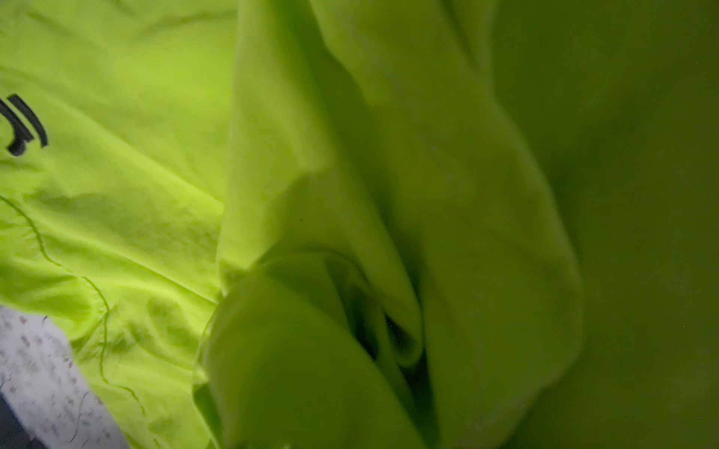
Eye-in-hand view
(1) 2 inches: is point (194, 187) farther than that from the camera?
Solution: yes
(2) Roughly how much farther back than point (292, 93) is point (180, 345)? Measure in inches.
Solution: 2.4 inches
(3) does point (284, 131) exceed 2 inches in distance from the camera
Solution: yes
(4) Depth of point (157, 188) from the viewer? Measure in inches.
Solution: 4.5 inches
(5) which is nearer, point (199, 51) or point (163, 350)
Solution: point (199, 51)
